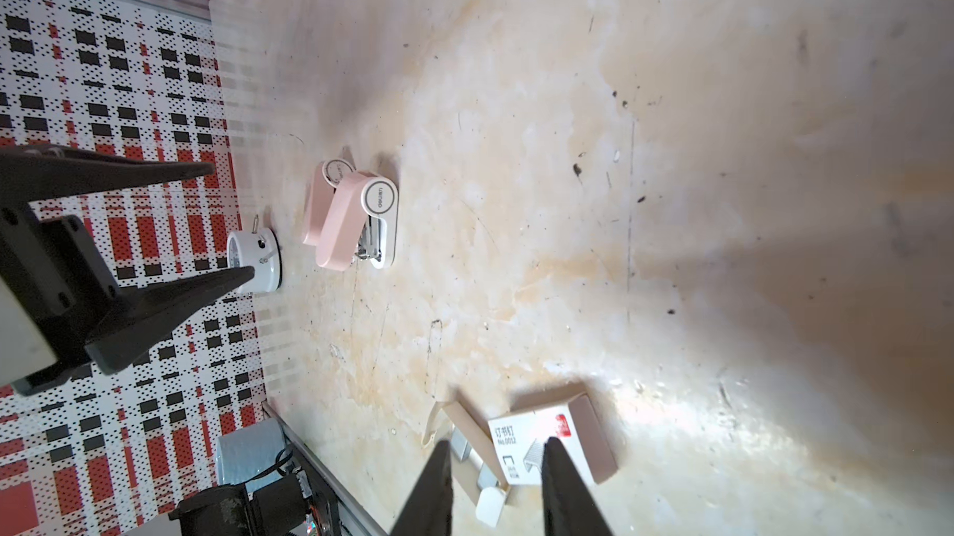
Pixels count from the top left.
Question: If the gripper moved right, as seen from its wrist camera, would that carry it toward the stapler?
Answer: no

Question: In the camera image, if the gripper moves a little to the left, is it moving away from or toward the stapler?
Answer: toward

